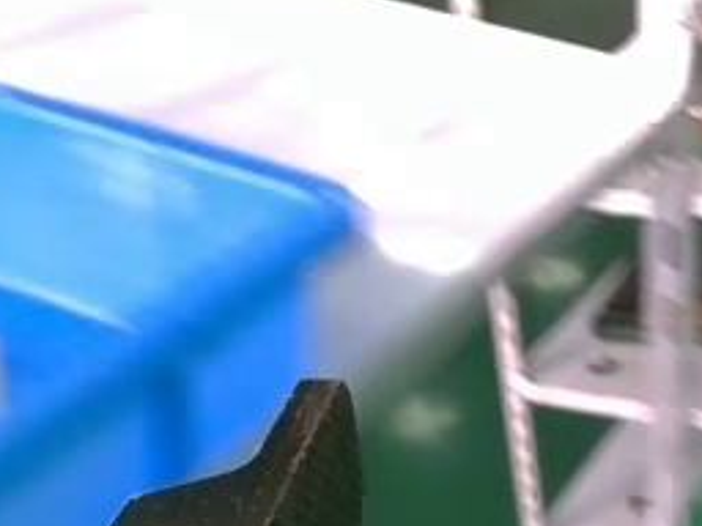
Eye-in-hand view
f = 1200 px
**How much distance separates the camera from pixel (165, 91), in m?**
0.630 m

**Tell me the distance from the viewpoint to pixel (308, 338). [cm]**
38.9 cm

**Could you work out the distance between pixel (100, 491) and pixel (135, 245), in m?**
0.113 m

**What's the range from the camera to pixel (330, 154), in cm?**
57.9 cm

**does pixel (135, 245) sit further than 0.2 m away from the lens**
yes

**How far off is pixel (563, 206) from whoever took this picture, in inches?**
20.9 in

